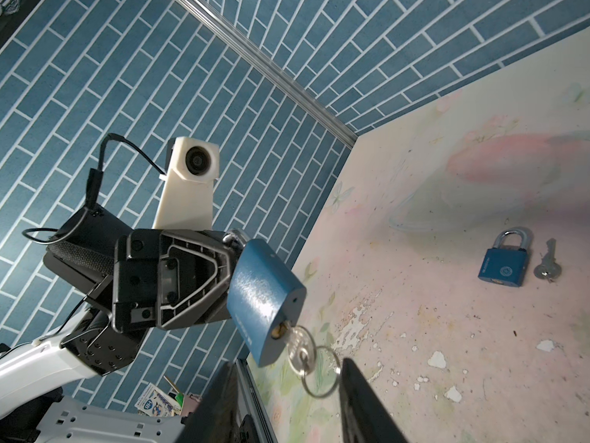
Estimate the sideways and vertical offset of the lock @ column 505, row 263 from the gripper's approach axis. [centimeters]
Right 24.1cm / down 7.4cm.

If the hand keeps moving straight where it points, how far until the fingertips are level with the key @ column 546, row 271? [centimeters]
14.6cm.

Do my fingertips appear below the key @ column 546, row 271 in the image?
Yes.

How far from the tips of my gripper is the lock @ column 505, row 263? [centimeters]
30.3cm.

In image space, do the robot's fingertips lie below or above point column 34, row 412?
Above.

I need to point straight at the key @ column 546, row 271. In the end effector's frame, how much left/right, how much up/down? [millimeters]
Right 262mm / down 68mm.

